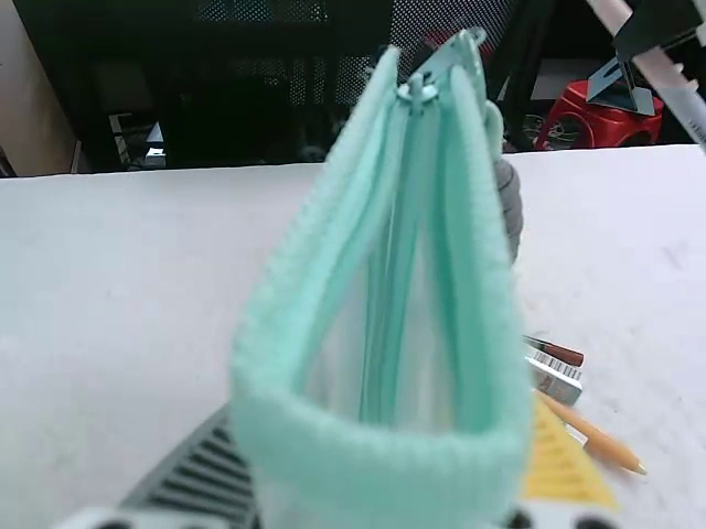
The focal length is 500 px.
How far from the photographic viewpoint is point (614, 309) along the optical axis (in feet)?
1.184

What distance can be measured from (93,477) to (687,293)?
41.3 cm

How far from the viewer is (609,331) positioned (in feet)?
1.129

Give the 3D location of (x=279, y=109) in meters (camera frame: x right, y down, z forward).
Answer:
(-0.088, -0.188, 0.597)

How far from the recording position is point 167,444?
10.20 inches

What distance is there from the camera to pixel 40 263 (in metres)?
0.354

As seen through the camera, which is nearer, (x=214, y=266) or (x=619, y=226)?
(x=214, y=266)

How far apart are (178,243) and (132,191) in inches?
3.44

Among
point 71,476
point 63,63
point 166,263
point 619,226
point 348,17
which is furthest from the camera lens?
point 63,63

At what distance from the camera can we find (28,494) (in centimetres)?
23.5

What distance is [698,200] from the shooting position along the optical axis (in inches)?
19.24

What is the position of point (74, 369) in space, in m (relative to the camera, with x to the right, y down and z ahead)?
(-0.161, 0.060, 0.289)

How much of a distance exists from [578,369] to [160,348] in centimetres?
26.0

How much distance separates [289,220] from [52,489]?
0.244 metres

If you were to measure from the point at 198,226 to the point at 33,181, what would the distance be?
0.160 metres

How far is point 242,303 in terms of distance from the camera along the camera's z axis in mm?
337

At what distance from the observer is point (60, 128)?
123.3 centimetres

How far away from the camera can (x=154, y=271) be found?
0.356 metres

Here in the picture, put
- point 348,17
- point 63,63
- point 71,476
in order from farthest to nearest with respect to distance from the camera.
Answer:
1. point 63,63
2. point 348,17
3. point 71,476

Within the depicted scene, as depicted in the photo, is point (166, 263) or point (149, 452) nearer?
point (149, 452)

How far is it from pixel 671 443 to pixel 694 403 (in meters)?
0.039

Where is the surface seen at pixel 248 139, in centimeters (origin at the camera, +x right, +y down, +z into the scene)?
(-12.9, -15.8, 61.7)
